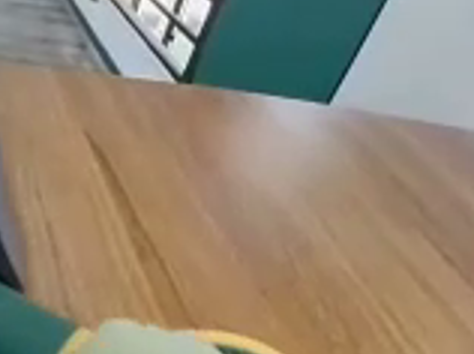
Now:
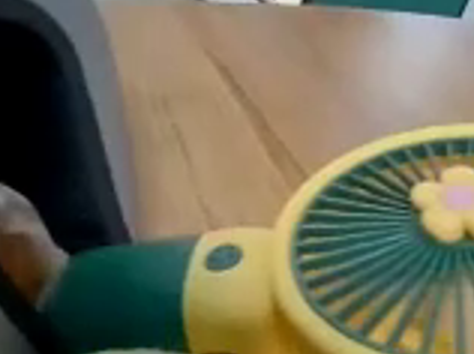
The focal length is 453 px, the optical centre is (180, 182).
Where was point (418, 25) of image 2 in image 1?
[287, 109]
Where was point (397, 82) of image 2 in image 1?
[260, 168]
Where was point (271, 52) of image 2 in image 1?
[144, 130]
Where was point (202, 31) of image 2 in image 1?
[80, 100]
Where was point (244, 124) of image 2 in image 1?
[108, 207]
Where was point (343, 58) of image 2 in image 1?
[212, 140]
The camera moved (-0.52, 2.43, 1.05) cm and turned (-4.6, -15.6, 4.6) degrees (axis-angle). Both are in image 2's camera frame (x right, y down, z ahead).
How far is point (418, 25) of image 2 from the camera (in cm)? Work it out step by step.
Match in image 1: (287, 109)
Lens distortion: too large to triangulate
Depth by eye ≈ 38.3 cm
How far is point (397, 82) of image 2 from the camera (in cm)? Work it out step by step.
Match in image 1: (260, 168)
Lens distortion: too large to triangulate
Depth by eye ≈ 29.1 cm
